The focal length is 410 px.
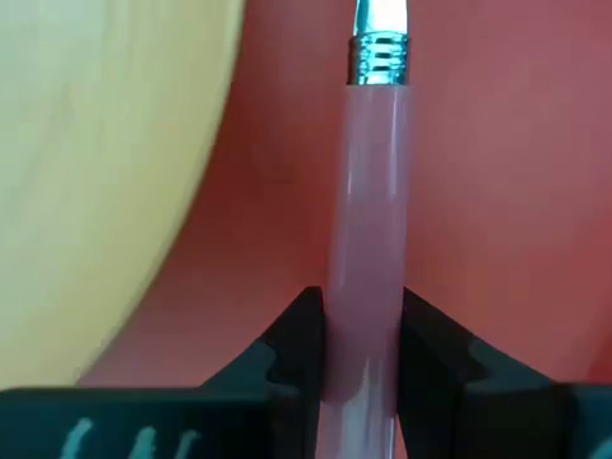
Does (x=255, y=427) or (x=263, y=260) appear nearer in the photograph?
(x=255, y=427)

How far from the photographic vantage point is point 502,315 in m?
0.12

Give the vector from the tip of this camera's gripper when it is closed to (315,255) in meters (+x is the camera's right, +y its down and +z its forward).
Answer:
(-0.008, -0.012, 0.007)

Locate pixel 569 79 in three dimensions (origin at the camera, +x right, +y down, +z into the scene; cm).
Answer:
(6.8, -3.9, 10.5)

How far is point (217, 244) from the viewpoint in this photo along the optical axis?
0.378 ft

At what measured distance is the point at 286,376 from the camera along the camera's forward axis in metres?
0.06

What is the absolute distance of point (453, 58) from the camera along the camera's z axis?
0.342 ft

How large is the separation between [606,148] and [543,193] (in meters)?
0.02

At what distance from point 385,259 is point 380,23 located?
5.0cm

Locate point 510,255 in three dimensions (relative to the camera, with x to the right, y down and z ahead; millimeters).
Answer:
(59, 8, 117)

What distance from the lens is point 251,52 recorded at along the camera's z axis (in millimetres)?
103

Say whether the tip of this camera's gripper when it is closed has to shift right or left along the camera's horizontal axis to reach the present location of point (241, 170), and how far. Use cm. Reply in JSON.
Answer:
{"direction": "left", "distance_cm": 2.8}

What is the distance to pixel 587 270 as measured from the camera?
119 millimetres

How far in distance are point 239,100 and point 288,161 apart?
20 millimetres

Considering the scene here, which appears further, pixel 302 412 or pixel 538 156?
pixel 538 156

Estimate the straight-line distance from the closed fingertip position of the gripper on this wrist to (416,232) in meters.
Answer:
0.03

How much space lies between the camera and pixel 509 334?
0.12m

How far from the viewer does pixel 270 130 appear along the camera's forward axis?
0.356ft

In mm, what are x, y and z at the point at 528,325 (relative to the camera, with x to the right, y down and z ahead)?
(67, 29, 122)

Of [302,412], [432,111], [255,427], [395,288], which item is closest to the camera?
[255,427]

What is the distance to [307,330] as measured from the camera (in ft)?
0.25

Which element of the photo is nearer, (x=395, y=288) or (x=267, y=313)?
(x=395, y=288)

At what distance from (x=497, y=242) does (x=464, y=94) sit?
0.04 metres

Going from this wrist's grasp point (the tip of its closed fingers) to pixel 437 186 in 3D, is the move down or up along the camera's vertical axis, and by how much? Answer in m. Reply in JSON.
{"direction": "up", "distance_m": 0.031}

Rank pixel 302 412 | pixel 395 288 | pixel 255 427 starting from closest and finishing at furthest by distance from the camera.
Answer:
pixel 255 427 < pixel 302 412 < pixel 395 288

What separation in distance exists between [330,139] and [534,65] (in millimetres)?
55

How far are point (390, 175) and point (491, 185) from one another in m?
0.04
